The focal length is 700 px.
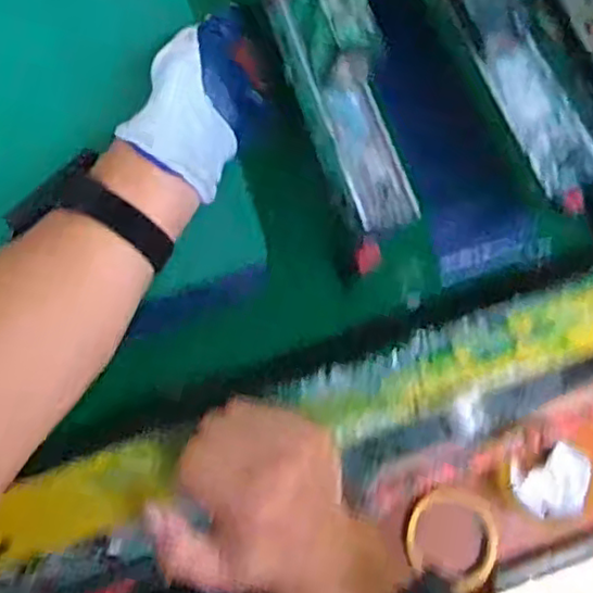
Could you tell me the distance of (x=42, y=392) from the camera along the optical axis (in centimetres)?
38.6

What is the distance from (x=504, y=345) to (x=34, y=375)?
0.905 feet

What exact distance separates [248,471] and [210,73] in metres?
0.24

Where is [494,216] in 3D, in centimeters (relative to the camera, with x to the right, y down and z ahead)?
(14.8, -6.3, 52.2)

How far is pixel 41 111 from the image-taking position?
59.0 centimetres

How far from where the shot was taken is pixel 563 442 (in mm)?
780

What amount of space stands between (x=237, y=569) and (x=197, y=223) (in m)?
0.23

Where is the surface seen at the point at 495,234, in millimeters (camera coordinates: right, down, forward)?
(148, -50, 519)

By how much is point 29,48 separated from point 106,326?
0.31 metres

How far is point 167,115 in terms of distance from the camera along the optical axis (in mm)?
429

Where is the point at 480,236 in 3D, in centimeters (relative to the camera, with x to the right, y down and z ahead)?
(13.7, -4.8, 52.0)

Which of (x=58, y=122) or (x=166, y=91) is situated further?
(x=58, y=122)

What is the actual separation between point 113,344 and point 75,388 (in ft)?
0.11

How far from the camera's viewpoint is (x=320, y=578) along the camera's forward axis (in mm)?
408

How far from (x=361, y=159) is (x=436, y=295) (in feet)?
0.51

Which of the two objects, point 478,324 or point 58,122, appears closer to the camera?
point 478,324

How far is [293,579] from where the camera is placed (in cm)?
39.7

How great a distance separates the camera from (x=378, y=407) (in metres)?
0.45

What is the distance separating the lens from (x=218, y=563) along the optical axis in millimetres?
390

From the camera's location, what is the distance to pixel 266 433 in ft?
1.31
